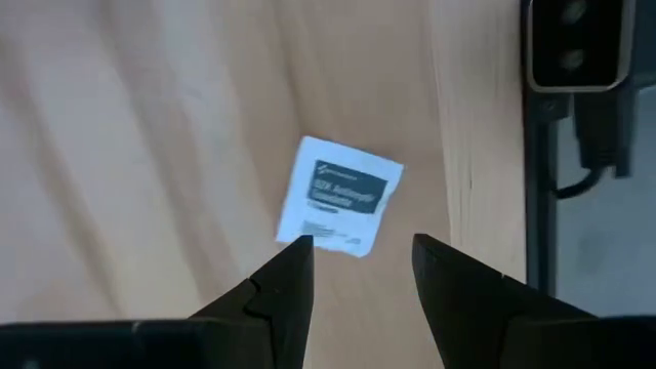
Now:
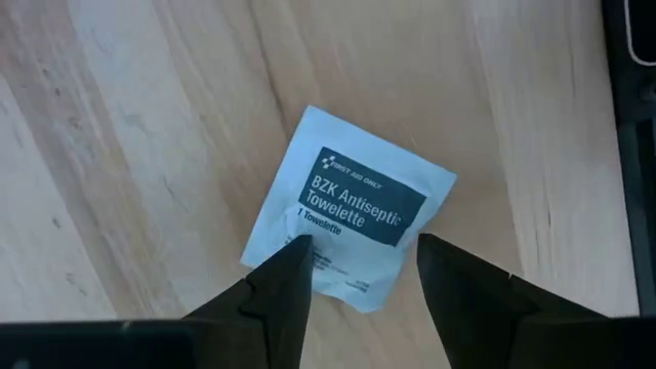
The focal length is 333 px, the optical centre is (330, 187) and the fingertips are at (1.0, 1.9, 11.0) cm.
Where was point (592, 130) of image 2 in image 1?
[507, 125]
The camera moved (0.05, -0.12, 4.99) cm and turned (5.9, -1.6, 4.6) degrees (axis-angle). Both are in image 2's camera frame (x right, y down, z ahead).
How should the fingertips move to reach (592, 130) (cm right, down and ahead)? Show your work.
Match in image 1: (507, 125)
Lens distortion: small
Without the rotation = (507, 125) rotated by (-5.9, 1.6, -4.6) degrees = (512, 145)
Parallax in x = 512 - 592 = -80 px
Pixels from centre = 512 - 330 = 182 px
Depth = (focal length × move right - pixels from centre × move ahead) / parallax = (333 × 0.05 - 182 × 4.99) / (-80) = (16.65 - 908.18) / (-80) = -891.53 / (-80) = 11.1 cm
Right of the camera ≈ 8.9 cm
Down from the camera ≈ -1.9 cm
From the fingertips = (right, down, depth) - fingertips = (8.9, -1.9, 11.1) - (1.0, 1.9, 11.0) = (7.9, -3.8, 0.1) cm
Is that point where the fingertips would close? no
